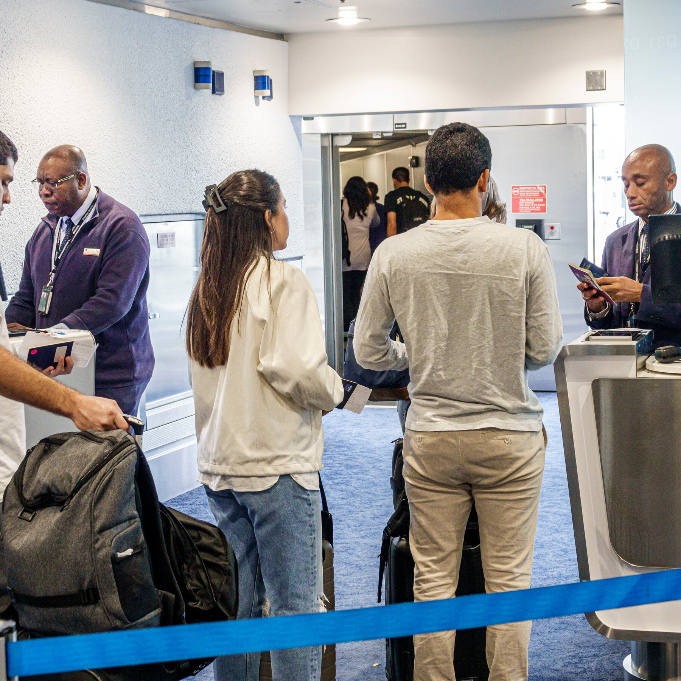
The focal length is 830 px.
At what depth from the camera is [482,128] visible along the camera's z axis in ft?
22.9

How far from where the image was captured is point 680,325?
9.20 feet

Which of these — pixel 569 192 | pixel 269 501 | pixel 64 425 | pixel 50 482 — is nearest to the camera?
pixel 50 482

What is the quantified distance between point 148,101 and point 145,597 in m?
3.87

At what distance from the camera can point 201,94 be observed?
535 centimetres

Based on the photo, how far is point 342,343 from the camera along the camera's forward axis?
730cm

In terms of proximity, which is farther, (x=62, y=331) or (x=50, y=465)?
(x=62, y=331)

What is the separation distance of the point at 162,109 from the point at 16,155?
2.23 m

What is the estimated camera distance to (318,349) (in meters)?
2.03

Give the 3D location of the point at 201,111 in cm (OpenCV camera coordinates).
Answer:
(-90, -148, 536)

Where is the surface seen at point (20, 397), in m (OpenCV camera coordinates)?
(-0.70, 0.12, 1.81)

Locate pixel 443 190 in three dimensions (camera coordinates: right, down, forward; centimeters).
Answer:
(27, -39, 215)

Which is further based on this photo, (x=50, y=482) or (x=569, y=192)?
(x=569, y=192)

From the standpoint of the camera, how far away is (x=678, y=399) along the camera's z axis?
2303mm

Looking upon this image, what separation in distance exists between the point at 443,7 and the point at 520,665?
14.8ft

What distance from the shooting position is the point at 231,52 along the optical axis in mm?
5707

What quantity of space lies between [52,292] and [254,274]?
178cm

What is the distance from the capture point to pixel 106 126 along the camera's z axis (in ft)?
14.8

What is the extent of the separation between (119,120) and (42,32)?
673 mm

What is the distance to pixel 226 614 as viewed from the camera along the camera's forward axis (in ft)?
5.73

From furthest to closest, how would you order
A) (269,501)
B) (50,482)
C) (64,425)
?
(64,425) > (269,501) > (50,482)

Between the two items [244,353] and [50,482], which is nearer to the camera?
[50,482]

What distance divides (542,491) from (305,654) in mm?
3107
